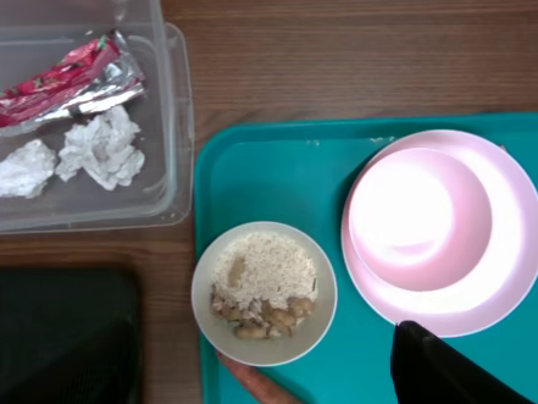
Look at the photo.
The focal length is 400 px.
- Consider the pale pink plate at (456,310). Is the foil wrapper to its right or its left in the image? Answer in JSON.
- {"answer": "left"}
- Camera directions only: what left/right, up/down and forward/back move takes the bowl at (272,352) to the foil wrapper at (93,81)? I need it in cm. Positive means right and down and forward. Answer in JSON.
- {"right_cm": -15.3, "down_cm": -23.1, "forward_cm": -0.2}
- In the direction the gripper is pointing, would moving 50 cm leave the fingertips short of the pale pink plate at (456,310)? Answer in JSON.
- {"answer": false}
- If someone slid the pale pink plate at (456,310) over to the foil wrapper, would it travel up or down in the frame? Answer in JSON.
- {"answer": "up"}
